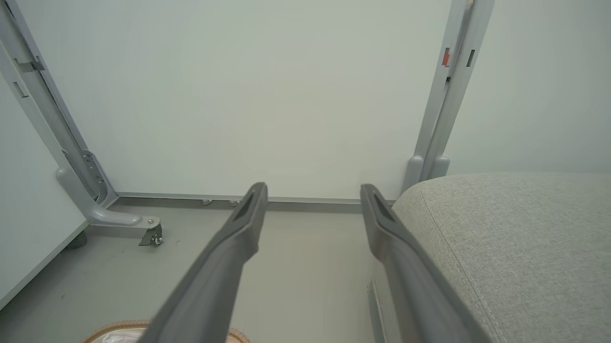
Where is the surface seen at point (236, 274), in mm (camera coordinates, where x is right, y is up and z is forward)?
(-23, -35, 77)

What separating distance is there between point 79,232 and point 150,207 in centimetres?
21.0

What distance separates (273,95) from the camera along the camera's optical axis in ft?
1.860

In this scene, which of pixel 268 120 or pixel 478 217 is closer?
pixel 478 217

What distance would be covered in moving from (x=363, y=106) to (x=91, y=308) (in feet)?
2.659

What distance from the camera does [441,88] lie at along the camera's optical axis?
1.774 feet

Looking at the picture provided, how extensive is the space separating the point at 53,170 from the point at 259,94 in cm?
55.1

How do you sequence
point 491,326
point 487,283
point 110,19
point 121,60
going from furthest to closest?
point 121,60
point 110,19
point 487,283
point 491,326

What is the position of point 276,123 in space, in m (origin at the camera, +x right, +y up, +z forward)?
(-0.076, 0.123, 0.606)

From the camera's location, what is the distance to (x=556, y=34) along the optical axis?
1.501ft

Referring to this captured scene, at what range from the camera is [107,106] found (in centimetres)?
60.1

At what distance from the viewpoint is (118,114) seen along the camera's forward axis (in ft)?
2.005

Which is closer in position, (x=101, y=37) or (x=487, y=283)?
(x=487, y=283)

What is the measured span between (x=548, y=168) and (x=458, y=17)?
0.502 m

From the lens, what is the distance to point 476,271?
0.776 ft

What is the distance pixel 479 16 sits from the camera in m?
0.461

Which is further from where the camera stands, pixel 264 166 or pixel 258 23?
pixel 264 166

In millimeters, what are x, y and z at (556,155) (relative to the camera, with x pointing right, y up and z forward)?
(681, 41, 602)

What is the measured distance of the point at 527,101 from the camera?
536mm

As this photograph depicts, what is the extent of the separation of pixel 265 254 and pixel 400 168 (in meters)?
0.450

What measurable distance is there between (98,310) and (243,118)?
1.881 feet

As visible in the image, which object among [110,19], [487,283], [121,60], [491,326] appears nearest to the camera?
[491,326]

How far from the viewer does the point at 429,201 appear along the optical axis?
34.1cm
